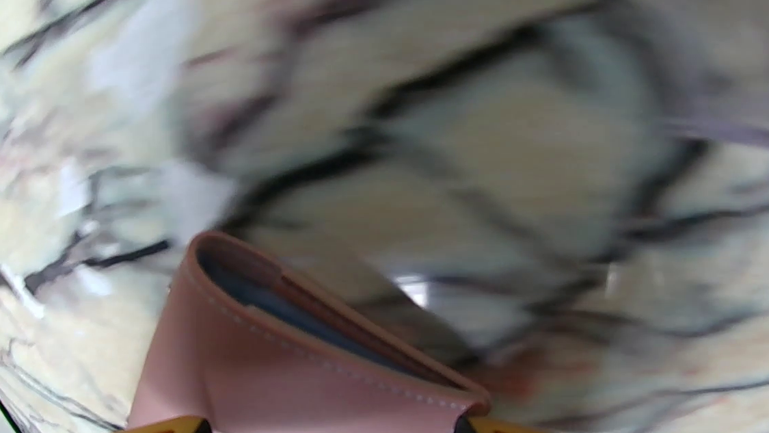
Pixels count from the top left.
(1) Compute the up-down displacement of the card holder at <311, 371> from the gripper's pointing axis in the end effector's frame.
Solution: 1.4 cm up
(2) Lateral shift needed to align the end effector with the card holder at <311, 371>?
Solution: 0.7 cm left
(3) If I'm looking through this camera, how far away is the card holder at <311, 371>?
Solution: 8.3 cm
